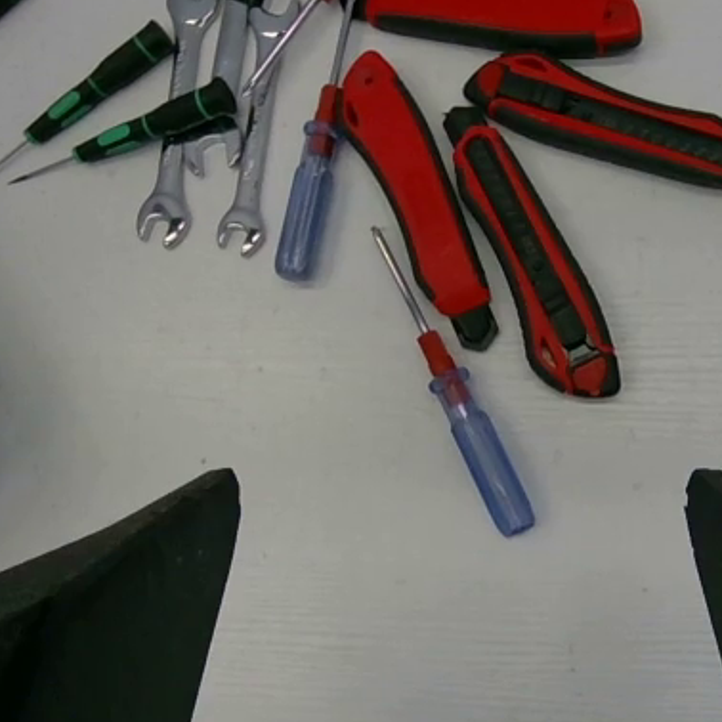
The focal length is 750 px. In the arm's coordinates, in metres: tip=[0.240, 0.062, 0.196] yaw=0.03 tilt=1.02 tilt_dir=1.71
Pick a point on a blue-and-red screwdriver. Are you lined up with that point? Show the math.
Blue-and-red screwdriver: at (507, 501)
Where the gripper would land if it went straight down: (542, 494)
Error right in the image ≈ -0.015 m
Error up in the image ≈ -0.004 m
Image right, in the arm's axes = (cos(yaw), sin(yaw)) = (cos(0.03), sin(0.03)) = (1.000, 0.030)
Image up, in the arm's axes = (-sin(yaw), cos(yaw)) = (-0.030, 1.000)
Move = error right * image right + error up * image up = -0.015 * (1.000, 0.030) + (-0.004) * (-0.030, 1.000) = (-0.015, -0.004) m
Target = tip + move = (0.240, 0.062) + (-0.015, -0.004) = (0.225, 0.058) m
Distance to move = sqrt((-0.015)^2 + (-0.004)^2) = 0.016 m
Lined up (within 0.02 m)? 0.016 < 0.02, so yes
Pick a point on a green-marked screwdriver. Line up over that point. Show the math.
Green-marked screwdriver: at (149, 46)
Where the gripper would land if it went straight down: (542, 494)
Error right in the image ≈ -0.205 m
Error up in the image ≈ 0.242 m
Image right, in the arm's axes = (cos(yaw), sin(yaw)) = (cos(0.03), sin(0.03)) = (1.000, 0.030)
Image up, in the arm's axes = (-sin(yaw), cos(yaw)) = (-0.030, 1.000)
Move = error right * image right + error up * image up = -0.205 * (1.000, 0.030) + 0.242 * (-0.030, 1.000) = (-0.212, 0.236) m
Target = tip + move = (0.240, 0.062) + (-0.212, 0.236) = (0.028, 0.298) m
Distance to move = sqrt((-0.212)^2 + 0.236^2) = 0.317 m
Lined up to begin with (within 0.02 m)? 0.317 >= 0.02, so no
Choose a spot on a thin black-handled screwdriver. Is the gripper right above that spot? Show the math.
Thin black-handled screwdriver: at (193, 109)
Where the gripper would land if it went straight down: (542, 494)
Error right in the image ≈ -0.173 m
Error up in the image ≈ 0.199 m
Image right, in the arm's axes = (cos(yaw), sin(yaw)) = (cos(0.03), sin(0.03)) = (1.000, 0.030)
Image up, in the arm's axes = (-sin(yaw), cos(yaw)) = (-0.030, 1.000)
Move = error right * image right + error up * image up = -0.173 * (1.000, 0.030) + 0.199 * (-0.030, 1.000) = (-0.179, 0.194) m
Target = tip + move = (0.240, 0.062) + (-0.179, 0.194) = (0.061, 0.256) m
Distance to move = sqrt((-0.179)^2 + 0.194^2) = 0.264 m
Lined up (within 0.02 m)? 0.264 >= 0.02, so no
